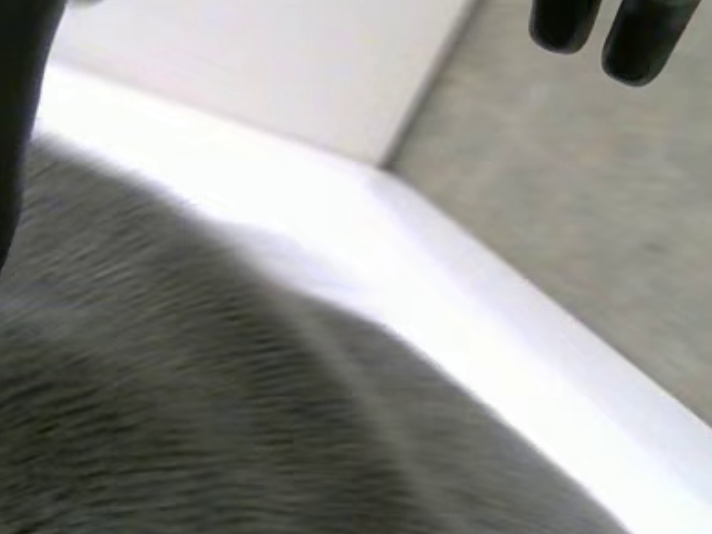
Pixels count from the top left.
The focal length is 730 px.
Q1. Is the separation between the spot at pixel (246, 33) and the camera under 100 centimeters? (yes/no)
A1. yes

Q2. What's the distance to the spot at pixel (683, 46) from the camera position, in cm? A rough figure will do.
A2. ~68 centimeters

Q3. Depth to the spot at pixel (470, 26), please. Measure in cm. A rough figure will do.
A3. ~88 centimeters

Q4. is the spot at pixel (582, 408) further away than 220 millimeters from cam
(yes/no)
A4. yes

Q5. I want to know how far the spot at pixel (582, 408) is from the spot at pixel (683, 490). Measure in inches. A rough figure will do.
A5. ~3 inches

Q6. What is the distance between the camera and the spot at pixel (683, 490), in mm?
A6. ~469 millimeters

